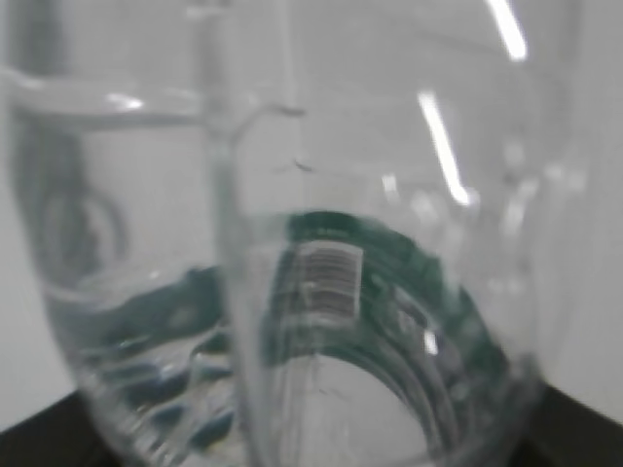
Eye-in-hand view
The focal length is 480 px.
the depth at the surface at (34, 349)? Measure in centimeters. The depth is 31.7 cm.
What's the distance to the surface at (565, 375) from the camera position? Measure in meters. Its depth is about 0.242 m.
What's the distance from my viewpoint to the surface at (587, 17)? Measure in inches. That's 10.2 in.
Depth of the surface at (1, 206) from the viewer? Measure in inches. Estimated at 11.7 in.
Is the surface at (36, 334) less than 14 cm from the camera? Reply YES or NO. NO
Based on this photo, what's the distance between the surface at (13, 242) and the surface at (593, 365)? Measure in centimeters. roughly 33.7 cm
